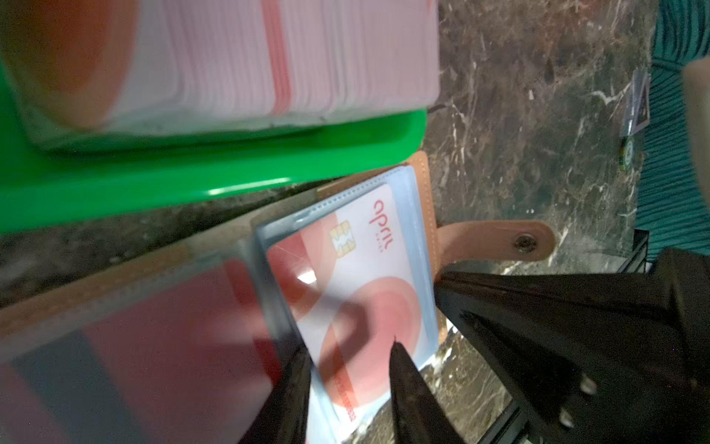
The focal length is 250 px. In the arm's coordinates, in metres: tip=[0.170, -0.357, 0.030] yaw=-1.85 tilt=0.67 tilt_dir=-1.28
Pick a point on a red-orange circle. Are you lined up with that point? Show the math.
Red-orange circle: pixel (357, 293)
Where the gripper would land, going straight down: (342, 350)
Offset right in the picture ≈ 0.006 m
Offset up in the picture ≈ 0.022 m
Picture right, in the arm's axes = (cos(yaw), sin(yaw)) = (cos(-1.85), sin(-1.85)) = (-0.276, -0.961)
Picture up, in the arm's axes = (-sin(yaw), cos(yaw)) = (0.961, -0.276)
Move = offset right × picture right + offset up × picture up = 0.006 × (-0.276, -0.961) + 0.022 × (0.961, -0.276) = (0.019, -0.012) m
Target = tip + move = (0.170, -0.357) + (0.019, -0.012) = (0.189, -0.369) m
Length of the move = √(0.019² + (-0.012)²) = 0.022 m
Lined up (within 0.02 m)? 0.022 ≥ 0.02, so no
